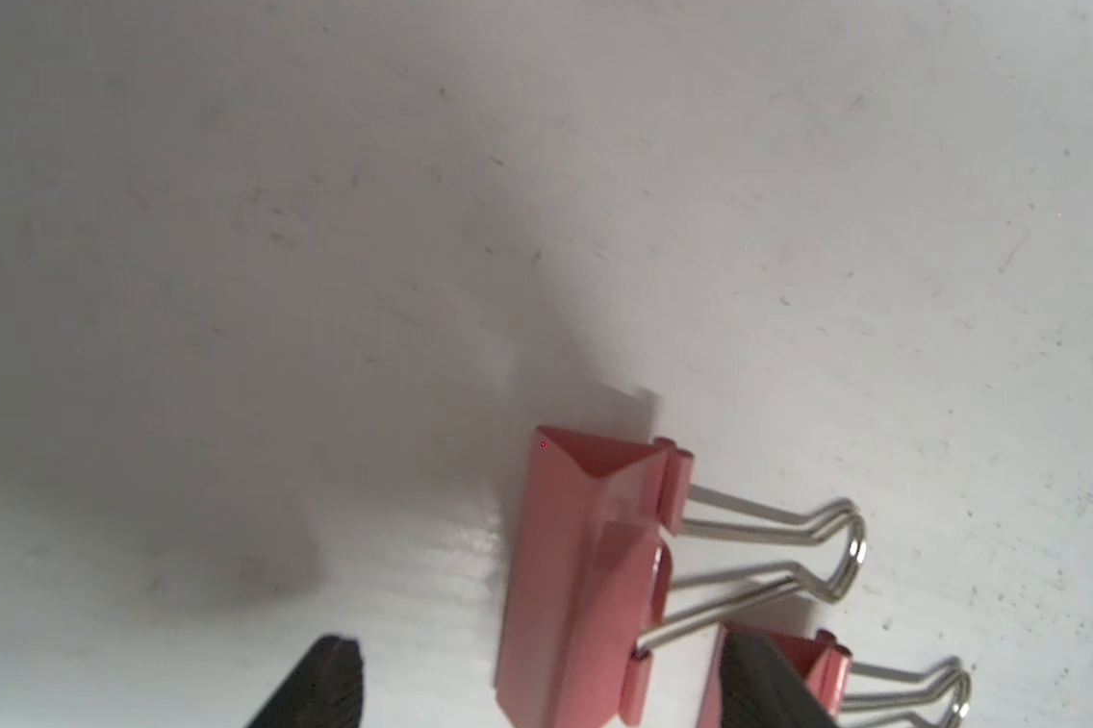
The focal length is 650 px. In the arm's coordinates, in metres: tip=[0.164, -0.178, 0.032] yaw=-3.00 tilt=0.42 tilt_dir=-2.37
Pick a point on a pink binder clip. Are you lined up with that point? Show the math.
Pink binder clip: at (608, 491)
Spot straight below the gripper: (504, 572)
Offset right in the picture ≈ 0.013 m
Offset up in the picture ≈ 0.019 m
Picture right, in the arm's axes = (cos(yaw), sin(yaw)) = (cos(-3.00), sin(-3.00)) = (-0.990, -0.141)
Picture up, in the arm's axes = (-sin(yaw), cos(yaw)) = (0.141, -0.990)
Move = offset right × picture right + offset up × picture up = 0.013 × (-0.990, -0.141) + 0.019 × (0.141, -0.990) = (-0.010, -0.021) m
Goal = tip + move = (0.164, -0.178) + (-0.010, -0.021) = (0.154, -0.199) m
Length of the move = √((-0.010)² + (-0.021)²) = 0.023 m
Lined up (within 0.02 m)? 0.023 ≥ 0.02, so no
